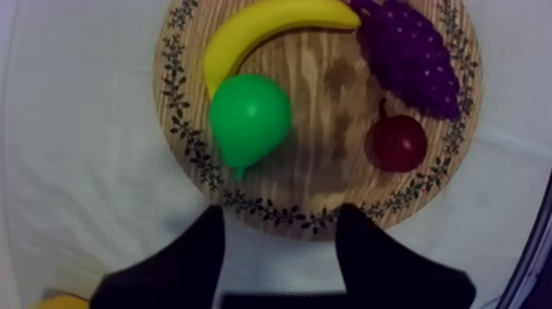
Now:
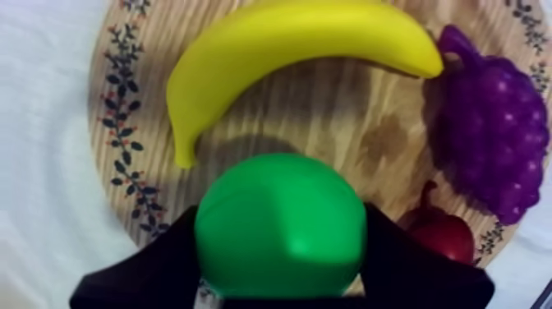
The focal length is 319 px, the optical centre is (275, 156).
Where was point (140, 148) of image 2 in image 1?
[188, 105]
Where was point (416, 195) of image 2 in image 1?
[376, 110]
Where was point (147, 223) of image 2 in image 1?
[195, 157]
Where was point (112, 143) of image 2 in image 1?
[170, 105]
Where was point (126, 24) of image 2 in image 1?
[172, 35]
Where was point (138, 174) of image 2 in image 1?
[187, 123]
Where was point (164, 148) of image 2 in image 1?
[203, 103]
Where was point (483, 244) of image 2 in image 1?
[447, 145]
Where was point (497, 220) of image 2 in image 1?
[452, 123]
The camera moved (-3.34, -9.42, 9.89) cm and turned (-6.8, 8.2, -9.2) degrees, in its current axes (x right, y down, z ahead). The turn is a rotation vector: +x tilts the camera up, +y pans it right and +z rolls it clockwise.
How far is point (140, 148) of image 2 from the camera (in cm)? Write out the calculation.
In image 1: (188, 105)
Lens distortion: too large to triangulate
Depth by eye ≈ 17.3 cm
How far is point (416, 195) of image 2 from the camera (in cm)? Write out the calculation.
In image 1: (376, 110)
Lens distortion: too large to triangulate
Depth by eye ≈ 20.2 cm
